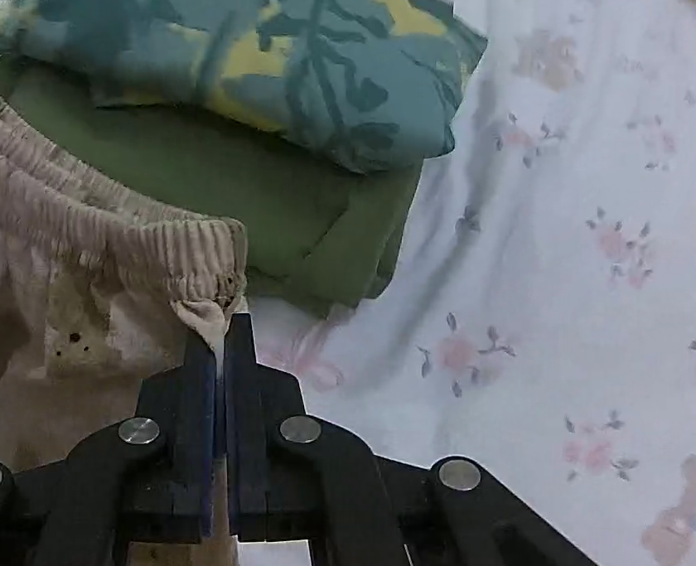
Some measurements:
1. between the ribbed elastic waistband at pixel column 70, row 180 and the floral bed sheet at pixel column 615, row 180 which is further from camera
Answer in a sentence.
Given the ribbed elastic waistband at pixel column 70, row 180 and the floral bed sheet at pixel column 615, row 180, the farther one from the lens is the floral bed sheet.
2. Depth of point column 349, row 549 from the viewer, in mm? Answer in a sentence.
Point column 349, row 549 sits 62 mm from the camera.
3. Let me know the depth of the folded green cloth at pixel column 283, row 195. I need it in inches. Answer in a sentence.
Along the camera's viewing axis, the folded green cloth at pixel column 283, row 195 is 10.1 in out.
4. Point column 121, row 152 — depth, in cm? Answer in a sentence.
The camera sees point column 121, row 152 at a depth of 25.1 cm.
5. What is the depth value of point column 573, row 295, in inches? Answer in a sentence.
Measured from the camera, point column 573, row 295 is 11.2 in away.
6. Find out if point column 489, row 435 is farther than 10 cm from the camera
yep
